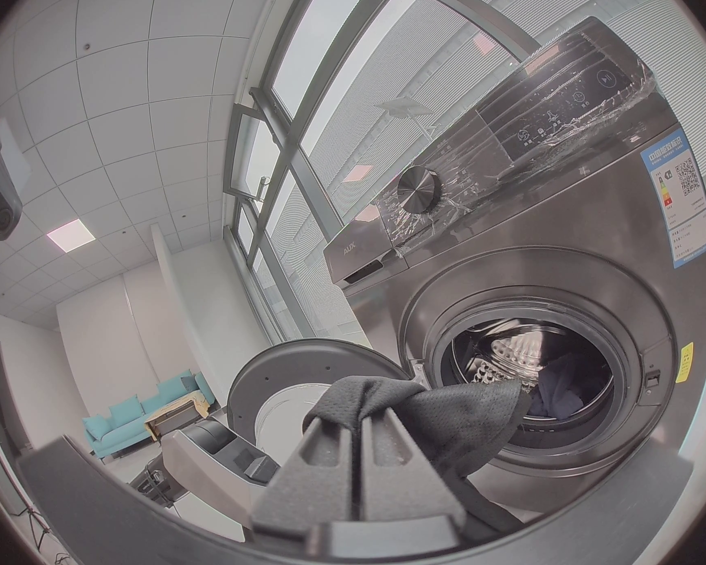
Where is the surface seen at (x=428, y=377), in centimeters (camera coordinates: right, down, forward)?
(14.9, 18.7, 38.6)

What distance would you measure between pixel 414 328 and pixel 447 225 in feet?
0.652

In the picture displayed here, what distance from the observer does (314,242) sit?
1.945 m

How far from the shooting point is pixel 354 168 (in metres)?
1.308

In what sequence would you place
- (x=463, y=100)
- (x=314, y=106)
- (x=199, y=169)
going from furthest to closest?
(x=199, y=169) → (x=314, y=106) → (x=463, y=100)

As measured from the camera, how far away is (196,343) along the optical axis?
2.481 meters

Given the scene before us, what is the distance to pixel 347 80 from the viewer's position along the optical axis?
3.320 ft

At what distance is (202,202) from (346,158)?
8.606 feet

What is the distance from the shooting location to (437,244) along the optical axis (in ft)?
0.847

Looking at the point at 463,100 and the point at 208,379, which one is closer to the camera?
the point at 463,100

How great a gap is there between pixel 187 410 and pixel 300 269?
227.3 cm

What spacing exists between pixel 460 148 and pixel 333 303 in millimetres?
1968

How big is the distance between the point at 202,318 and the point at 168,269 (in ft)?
3.509

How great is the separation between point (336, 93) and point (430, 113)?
735 millimetres

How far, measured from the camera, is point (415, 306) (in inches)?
13.48

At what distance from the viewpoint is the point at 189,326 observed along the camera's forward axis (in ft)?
8.267

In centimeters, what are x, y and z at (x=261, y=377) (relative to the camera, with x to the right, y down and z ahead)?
(-18.3, 19.3, 38.5)

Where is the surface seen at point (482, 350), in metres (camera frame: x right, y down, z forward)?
(0.402, 0.215, 0.583)

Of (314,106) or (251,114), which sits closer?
(314,106)

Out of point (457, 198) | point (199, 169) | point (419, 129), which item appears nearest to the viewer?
point (457, 198)

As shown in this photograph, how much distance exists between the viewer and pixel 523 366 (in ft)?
1.546

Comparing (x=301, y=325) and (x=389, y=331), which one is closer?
(x=389, y=331)

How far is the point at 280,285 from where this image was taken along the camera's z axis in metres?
2.799
